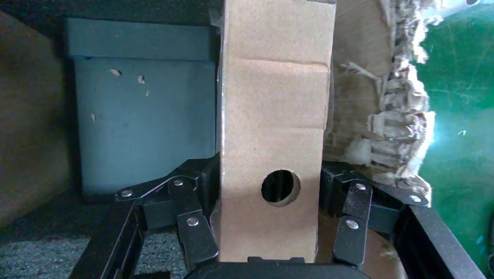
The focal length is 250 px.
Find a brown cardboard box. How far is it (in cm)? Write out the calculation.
Pixel: (278, 31)
Endpoints: (222, 127), (322, 133)
Size in pixels = √((322 - 222)² + (133 - 127)²) = 100 px
Physical size ≈ 5.1 cm
Depth = focal length · physical size / size in pixels = 250 · 5.1 / 100 = 12.8 cm
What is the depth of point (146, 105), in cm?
30.9
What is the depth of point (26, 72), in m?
0.267
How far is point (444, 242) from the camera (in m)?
0.081
